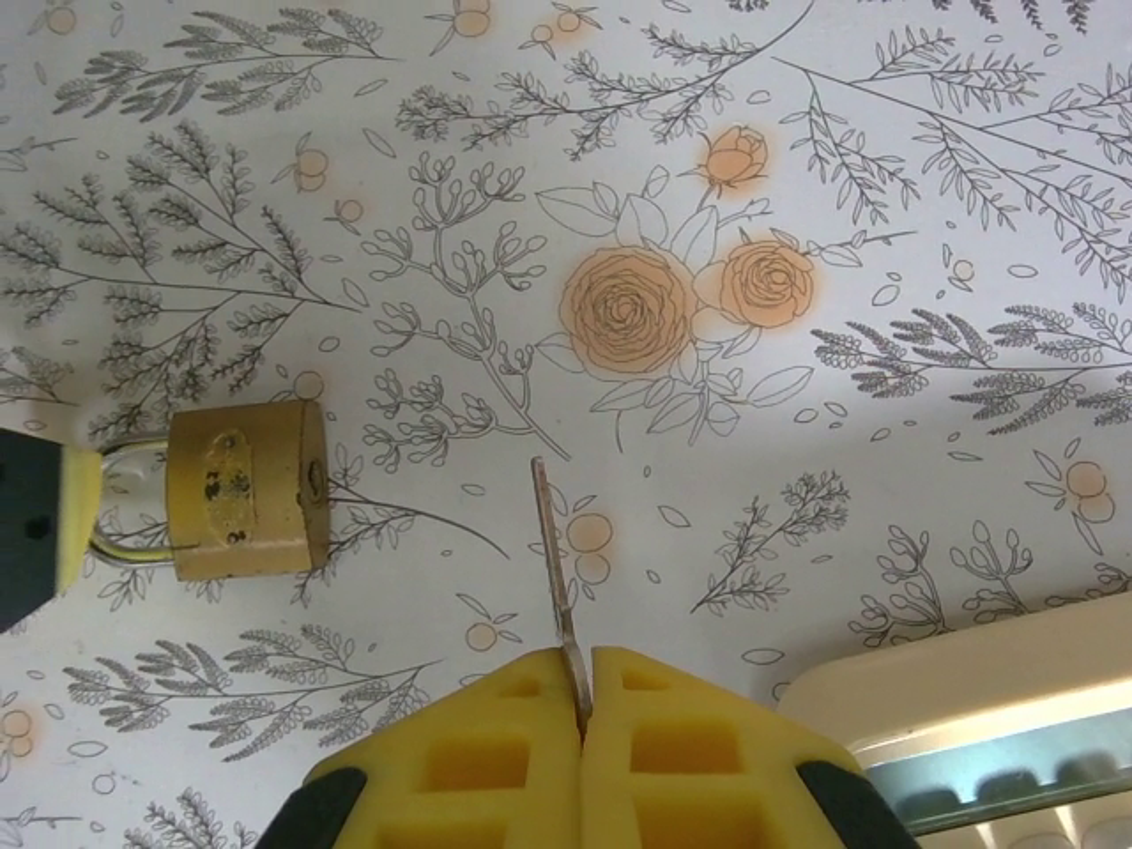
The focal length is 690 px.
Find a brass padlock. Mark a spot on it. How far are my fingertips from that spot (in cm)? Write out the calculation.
Where the fingertips would meet: at (579, 687), depth ~ 9.3 cm
Brass padlock: at (244, 467), depth ~ 18.7 cm
Ahead = object depth - fingertip depth = 18.7 - 9.3 = 9.4 cm
Right of the fingertips ~ -9.0 cm
Down from the fingertips ~ -2.4 cm
Total distance = sqrt(ahead**2 + right**2 + down**2) = sqrt(9.4**2 + (-9.0)**2 + (-2.4)**2) = 13.2 cm
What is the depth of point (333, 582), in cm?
20.0
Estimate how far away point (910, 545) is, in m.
0.192
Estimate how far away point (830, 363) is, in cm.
19.8
